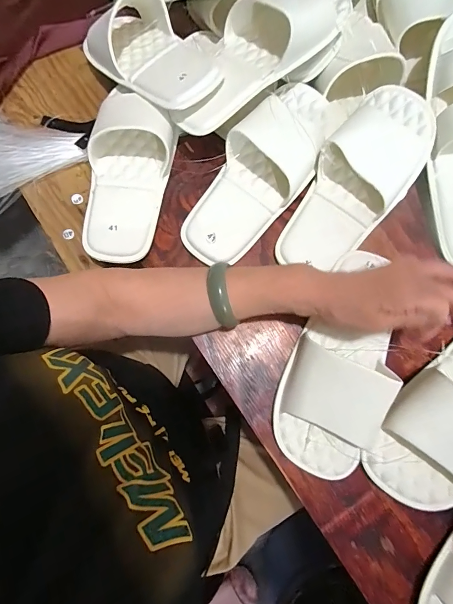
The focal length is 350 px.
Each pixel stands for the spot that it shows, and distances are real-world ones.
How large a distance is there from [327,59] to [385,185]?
0.17 m

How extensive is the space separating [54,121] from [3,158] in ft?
0.27

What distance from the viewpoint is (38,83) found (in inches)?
17.93

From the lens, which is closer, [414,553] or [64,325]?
[64,325]

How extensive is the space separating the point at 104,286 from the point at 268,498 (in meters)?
0.38

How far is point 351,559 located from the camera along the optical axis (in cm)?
34.3

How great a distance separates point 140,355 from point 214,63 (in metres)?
0.38

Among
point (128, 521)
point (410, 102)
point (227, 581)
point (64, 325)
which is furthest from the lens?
point (227, 581)

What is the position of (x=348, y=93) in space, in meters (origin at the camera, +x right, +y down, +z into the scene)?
(0.151, -0.258, 0.428)

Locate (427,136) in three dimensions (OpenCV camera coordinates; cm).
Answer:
(22.2, -18.3, 38.1)

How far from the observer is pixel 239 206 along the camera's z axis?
39.7 centimetres

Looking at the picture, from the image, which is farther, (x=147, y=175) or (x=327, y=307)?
(x=147, y=175)

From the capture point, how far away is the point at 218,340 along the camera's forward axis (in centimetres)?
38.5

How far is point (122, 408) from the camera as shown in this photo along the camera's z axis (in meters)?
0.28

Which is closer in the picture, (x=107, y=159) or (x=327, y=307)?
(x=327, y=307)

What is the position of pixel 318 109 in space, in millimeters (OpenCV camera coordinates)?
(107, -225, 404)

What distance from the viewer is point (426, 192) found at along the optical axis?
15.86 inches

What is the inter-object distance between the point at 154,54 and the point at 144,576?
50.0cm

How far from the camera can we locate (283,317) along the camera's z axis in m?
0.39

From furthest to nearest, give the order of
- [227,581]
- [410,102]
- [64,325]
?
[227,581] → [410,102] → [64,325]

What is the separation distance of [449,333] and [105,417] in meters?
0.36

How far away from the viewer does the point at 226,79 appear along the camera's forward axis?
0.37 meters

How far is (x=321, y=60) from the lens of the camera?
0.40 metres
